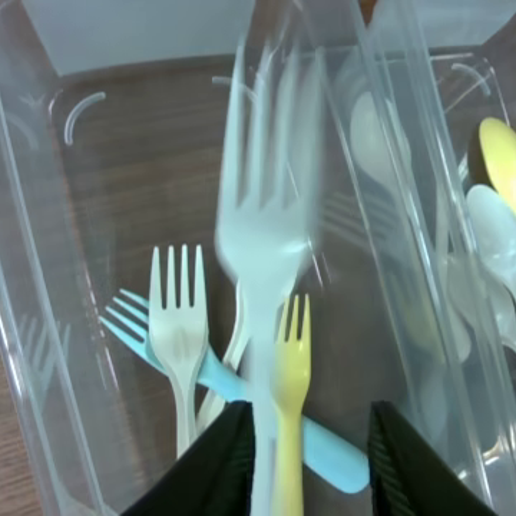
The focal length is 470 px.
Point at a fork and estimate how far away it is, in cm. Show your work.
Position in the image: (179, 320)
Endpoints: (151, 350), (205, 350)
Size in pixels = 205 - 151 = 54 px
True size ≈ 2.5 cm
Distance from the camera = focal length * true size / size in pixels = 470 * 2.5 / 54 = 21.8 cm
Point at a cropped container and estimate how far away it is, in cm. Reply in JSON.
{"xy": [80, 83], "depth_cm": 23.0}
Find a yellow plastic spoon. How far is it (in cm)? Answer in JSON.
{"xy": [505, 151], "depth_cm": 28.7}
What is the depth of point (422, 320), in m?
0.272
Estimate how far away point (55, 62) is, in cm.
21.2
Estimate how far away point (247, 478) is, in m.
0.088
